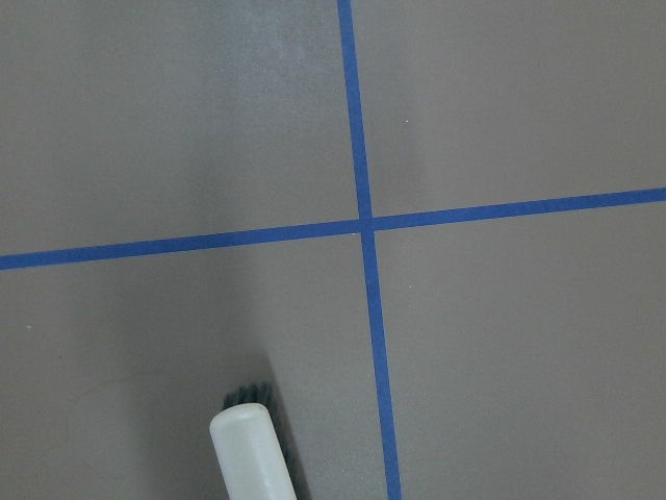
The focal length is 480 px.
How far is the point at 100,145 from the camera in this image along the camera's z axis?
34.3 centimetres

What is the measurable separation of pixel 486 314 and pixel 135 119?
29.0 centimetres

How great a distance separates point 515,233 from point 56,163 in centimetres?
33.5

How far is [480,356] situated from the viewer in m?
0.35

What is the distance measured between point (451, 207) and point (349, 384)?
5.85 inches

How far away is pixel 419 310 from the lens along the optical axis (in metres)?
0.35

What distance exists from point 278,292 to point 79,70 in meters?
0.21

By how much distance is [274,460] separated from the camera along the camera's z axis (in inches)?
11.44

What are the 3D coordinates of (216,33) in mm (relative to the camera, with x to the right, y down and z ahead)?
(-85, -155, 348)

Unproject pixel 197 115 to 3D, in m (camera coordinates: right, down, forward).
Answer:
(-0.099, -0.096, 0.346)

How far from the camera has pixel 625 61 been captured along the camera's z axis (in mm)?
360

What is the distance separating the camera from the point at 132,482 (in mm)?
341

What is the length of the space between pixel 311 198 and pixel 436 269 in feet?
0.34

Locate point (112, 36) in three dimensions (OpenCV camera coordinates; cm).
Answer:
(-15.9, -15.2, 34.5)

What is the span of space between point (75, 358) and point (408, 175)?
0.27 m

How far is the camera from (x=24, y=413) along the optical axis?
339 mm

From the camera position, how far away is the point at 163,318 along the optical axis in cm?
34.4

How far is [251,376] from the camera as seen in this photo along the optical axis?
345mm
